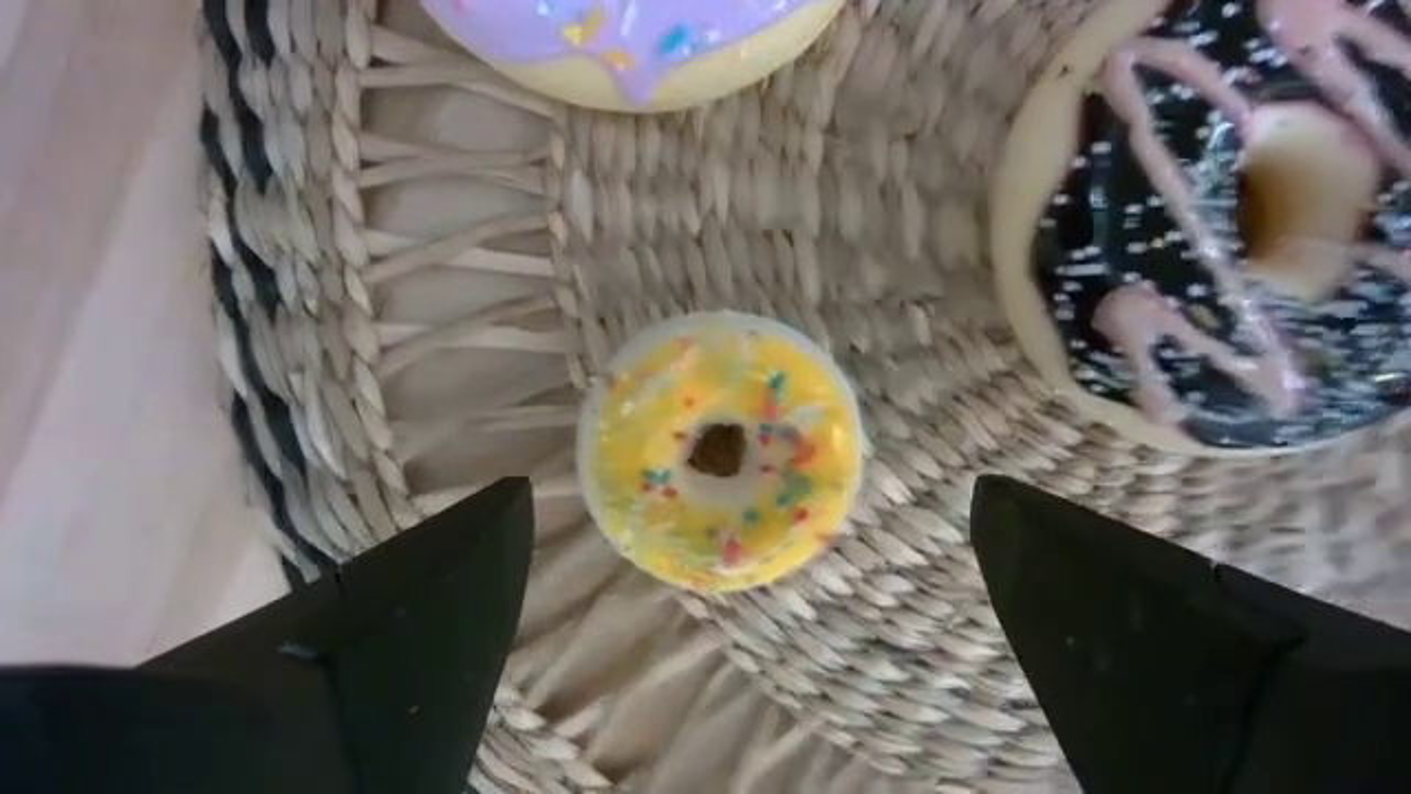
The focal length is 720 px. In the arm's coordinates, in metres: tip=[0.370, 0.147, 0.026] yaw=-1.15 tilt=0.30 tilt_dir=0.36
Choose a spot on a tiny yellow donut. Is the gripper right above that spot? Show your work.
Tiny yellow donut: at (722, 451)
Spot straight below the gripper: (764, 502)
Error right in the picture ≈ -0.007 m
Error up in the picture ≈ 0.008 m
Picture right, in the arm's axes = (cos(yaw), sin(yaw)) = (cos(-1.15), sin(-1.15)) = (0.408, -0.913)
Picture up, in the arm's axes = (-sin(yaw), cos(yaw)) = (0.913, 0.408)
Move = error right * picture right + error up * picture up = -0.007 * (0.408, -0.913) + 0.008 * (0.913, 0.408) = (0.004, 0.010) m
Target = tip + move = (0.370, 0.147) + (0.004, 0.010) = (0.374, 0.157) m
Distance to move = sqrt(0.004^2 + 0.010^2) = 0.011 m
Lined up (within 0.02 m)? 0.011 < 0.02, so yes
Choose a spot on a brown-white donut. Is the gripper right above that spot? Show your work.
Brown-white donut: at (1204, 221)
Spot straight below the gripper: (764, 502)
Error right in the picture ≈ 0.065 m
Error up in the picture ≈ 0.044 m
Picture right, in the arm's axes = (cos(yaw), sin(yaw)) = (cos(-1.15), sin(-1.15)) = (0.408, -0.913)
Picture up, in the arm's axes = (-sin(yaw), cos(yaw)) = (0.913, 0.408)
Move = error right * picture right + error up * picture up = 0.065 * (0.408, -0.913) + 0.044 * (0.913, 0.408) = (0.067, -0.041) m
Target = tip + move = (0.370, 0.147) + (0.067, -0.041) = (0.437, 0.106) m
Distance to move = sqrt(0.067^2 + (-0.041)^2) = 0.079 m
Lined up (within 0.02 m)? 0.079 >= 0.02, so no
